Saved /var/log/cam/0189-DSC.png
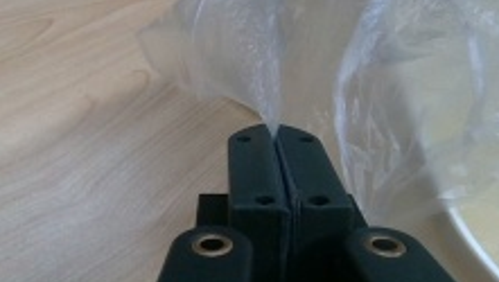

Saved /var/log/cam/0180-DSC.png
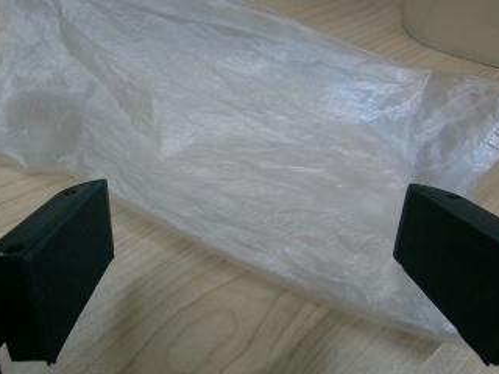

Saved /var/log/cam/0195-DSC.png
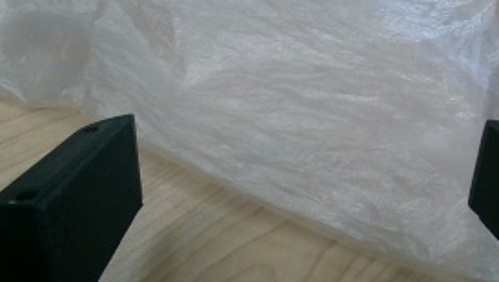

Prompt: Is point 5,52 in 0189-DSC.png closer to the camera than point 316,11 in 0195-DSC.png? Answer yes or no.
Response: No

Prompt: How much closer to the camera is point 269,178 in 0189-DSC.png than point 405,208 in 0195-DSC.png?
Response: 2.8 centimeters

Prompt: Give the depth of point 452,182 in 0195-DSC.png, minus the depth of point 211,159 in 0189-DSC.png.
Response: -14.4 centimeters

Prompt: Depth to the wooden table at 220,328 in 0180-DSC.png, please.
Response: 10.6 centimeters

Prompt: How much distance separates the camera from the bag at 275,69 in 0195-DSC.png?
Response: 14.8 centimeters

